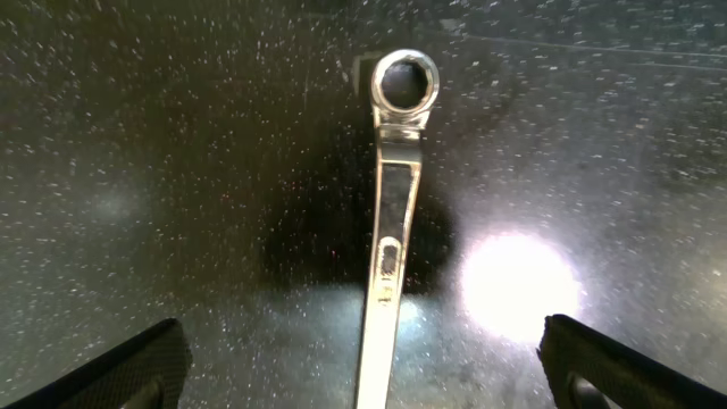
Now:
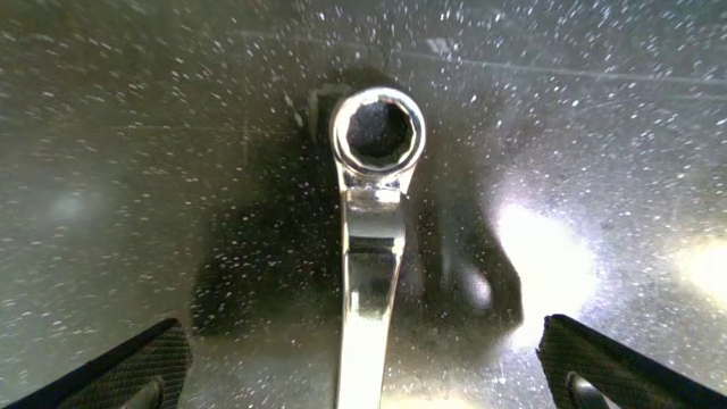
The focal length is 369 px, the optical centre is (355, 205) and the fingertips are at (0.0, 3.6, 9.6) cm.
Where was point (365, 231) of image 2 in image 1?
[393, 157]
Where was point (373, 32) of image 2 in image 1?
[401, 14]
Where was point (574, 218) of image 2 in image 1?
[556, 158]
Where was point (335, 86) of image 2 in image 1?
[373, 53]
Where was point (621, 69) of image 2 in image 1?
[589, 43]
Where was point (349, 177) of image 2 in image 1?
[382, 116]
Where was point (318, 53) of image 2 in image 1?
[361, 29]
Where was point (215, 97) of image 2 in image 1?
[286, 60]
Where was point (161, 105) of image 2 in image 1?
[247, 66]
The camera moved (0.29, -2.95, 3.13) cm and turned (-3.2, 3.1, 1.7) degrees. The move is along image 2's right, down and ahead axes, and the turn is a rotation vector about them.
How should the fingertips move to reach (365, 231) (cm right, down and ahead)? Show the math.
Match in image 1: (393, 157)
Lens distortion: small
With the camera's turn undone = (393, 157) rotated by (3.2, -3.1, -1.7) degrees = (371, 135)
Disparity in y = 135 - 231 = -96 px
Pixels from centre = 135 - 205 = -70 px
Depth = (focal length × move down - pixels from centre × move ahead) / disparity = (369 × (-2.95) - (-70) × 3.13) / (-96) = (-1088.55 - (-219.1)) / (-96) = -869.45 / (-96) = 9.1 cm
Right of the camera = (x - centre x) × depth / focal length = (365 - 355) × 9.1 / 369 = 0.2 cm
Down from the camera = (y - centre y) × depth / focal length = (231 - 205) × 9.1 / 369 = 0.6 cm
From the fingertips = (right, down, depth) - fingertips = (0.2, 0.6, 9.1) - (0.0, 3.6, 9.6) = (0.2, -3.0, -0.5) cm
Between the fingers? no
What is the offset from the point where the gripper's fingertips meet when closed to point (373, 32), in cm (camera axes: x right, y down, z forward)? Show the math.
Match in image 1: (401, 14)
Lens distortion: small
With the camera's turn undone = (401, 14) rotated by (3.2, -3.1, -1.7) degrees = (376, -13)
Disparity in y = -13 - 32 = -45 px
Pixels from centre = -13 - 205 = -218 px
Depth = (focal length × move down - pixels from centre × move ahead) / disparity = (369 × (-2.95) - (-218) × 3.13) / (-45) = (-1088.55 - (-682.34)) / (-45) = -406.21 / (-45) = 9.0 cm
Right of the camera = (x - centre x) × depth / focal length = (373 - 355) × 9.0 / 369 = 0.4 cm
Down from the camera = (y - centre y) × depth / focal length = (32 - 205) × 9.0 / 369 = -4.2 cm
From the fingertips = (right, down, depth) - fingertips = (0.4, -4.2, 9.0) - (0.0, 3.6, 9.6) = (0.4, -7.8, -0.6) cm
Between the fingers? no
